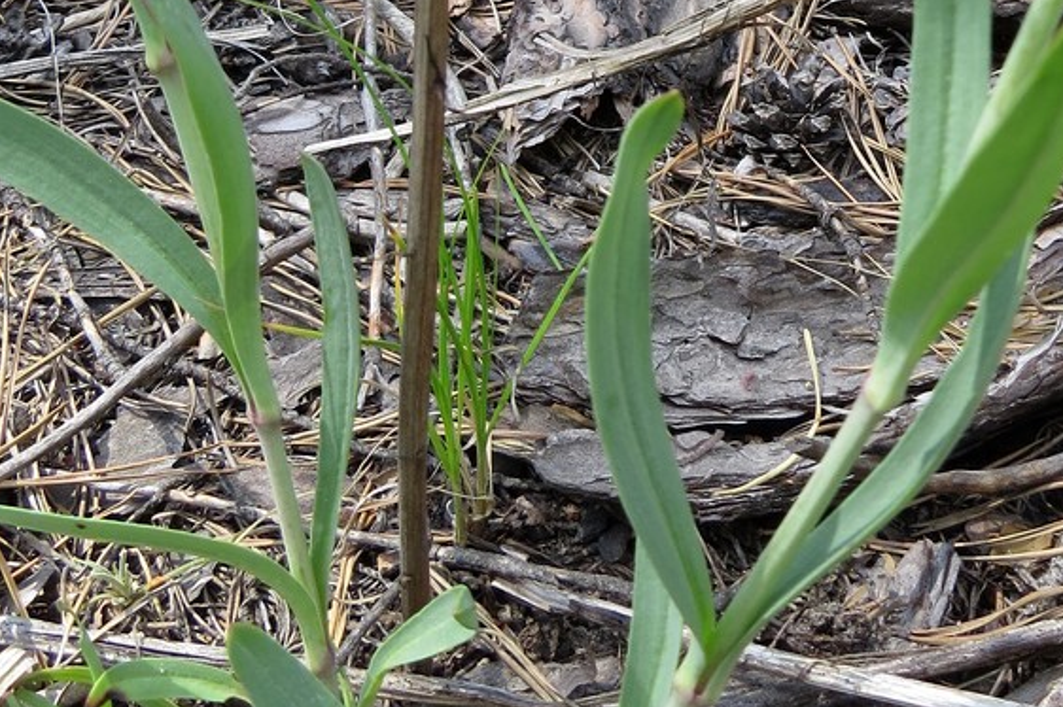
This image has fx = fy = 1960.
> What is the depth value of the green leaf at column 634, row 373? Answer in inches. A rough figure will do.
Somewhere near 9in.
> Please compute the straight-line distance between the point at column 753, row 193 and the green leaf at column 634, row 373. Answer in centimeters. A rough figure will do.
roughly 18cm
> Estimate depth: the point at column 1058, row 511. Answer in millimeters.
About 351mm from the camera.
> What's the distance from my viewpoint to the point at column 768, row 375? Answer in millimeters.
Approximately 367mm.
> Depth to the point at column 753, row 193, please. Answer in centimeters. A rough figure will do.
It's 42cm away.
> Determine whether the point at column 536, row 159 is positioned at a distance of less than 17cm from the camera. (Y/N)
N
